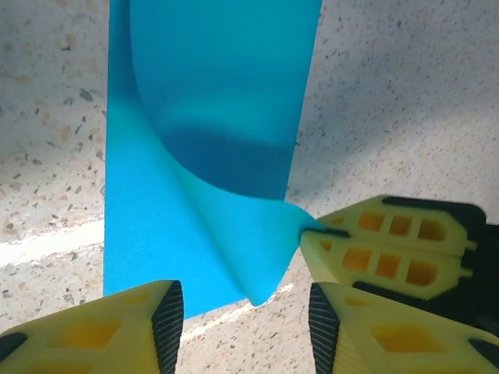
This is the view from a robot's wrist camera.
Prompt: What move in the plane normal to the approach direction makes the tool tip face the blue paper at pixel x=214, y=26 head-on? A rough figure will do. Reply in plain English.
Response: Needs 1 inch to the left and 2 inches up to point at the blue paper.

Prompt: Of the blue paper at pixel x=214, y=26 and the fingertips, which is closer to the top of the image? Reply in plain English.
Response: The blue paper at pixel x=214, y=26 is closer to the top edge than the fingertips.

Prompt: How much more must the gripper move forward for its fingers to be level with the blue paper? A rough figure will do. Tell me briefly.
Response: Roughly 3 inches ahead of the tips.

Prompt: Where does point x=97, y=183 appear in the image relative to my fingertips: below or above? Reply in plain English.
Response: In the image, point x=97, y=183 is above the fingertips.

